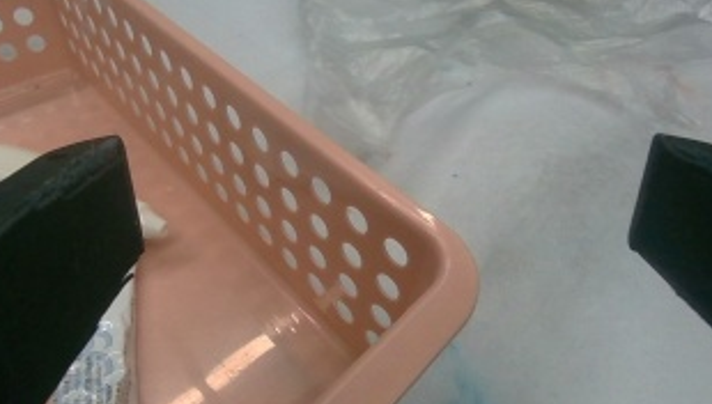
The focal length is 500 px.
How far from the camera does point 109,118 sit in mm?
265

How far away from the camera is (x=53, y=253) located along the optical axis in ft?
0.21

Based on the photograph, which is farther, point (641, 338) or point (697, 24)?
point (697, 24)

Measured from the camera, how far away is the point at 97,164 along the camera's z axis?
7.2 cm

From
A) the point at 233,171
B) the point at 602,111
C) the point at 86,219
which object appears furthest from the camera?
the point at 602,111

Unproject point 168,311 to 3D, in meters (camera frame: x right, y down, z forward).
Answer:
(-0.072, 0.042, 0.194)

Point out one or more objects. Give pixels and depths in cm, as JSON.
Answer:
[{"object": "pink perforated plastic basket", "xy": [334, 219], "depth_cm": 15.0}]

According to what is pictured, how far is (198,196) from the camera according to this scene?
0.23m

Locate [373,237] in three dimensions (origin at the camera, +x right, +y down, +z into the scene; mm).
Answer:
(5, 10, 140)

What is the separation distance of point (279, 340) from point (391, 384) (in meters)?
0.10

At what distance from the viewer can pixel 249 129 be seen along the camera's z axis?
16.4 cm

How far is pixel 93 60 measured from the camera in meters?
0.26

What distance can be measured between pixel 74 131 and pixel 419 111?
0.19 meters

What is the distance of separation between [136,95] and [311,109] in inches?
3.68

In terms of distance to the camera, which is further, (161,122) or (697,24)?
(697,24)

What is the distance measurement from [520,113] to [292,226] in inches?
6.94

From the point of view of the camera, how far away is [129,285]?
0.631 ft

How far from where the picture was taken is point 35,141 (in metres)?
0.25
